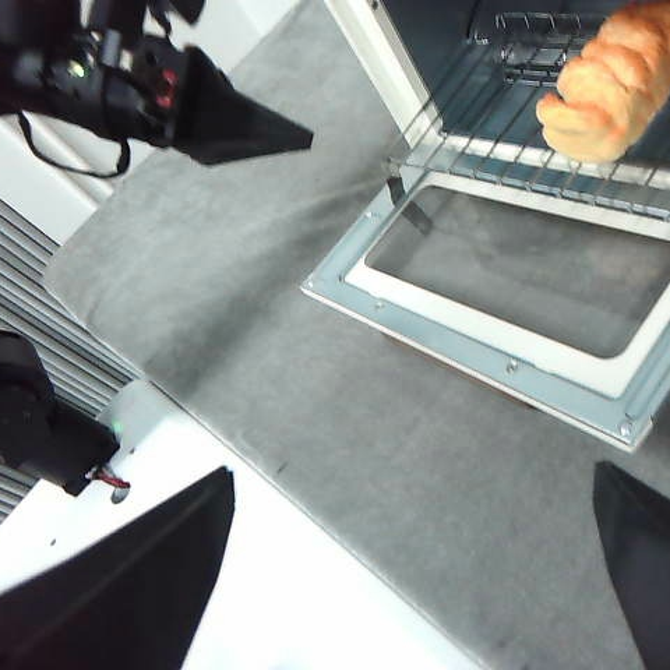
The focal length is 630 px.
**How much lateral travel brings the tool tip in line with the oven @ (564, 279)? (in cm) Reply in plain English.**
For the fingers to line up with the oven @ (564, 279), the hand should shift 10.7 centimeters right.

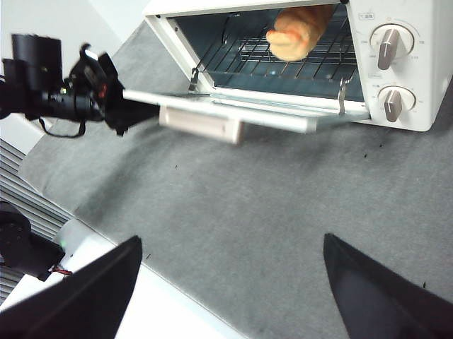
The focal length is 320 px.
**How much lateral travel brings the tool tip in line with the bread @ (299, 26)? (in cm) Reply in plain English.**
For the fingers to line up with the bread @ (299, 26), the hand should shift 7.6 centimeters right.

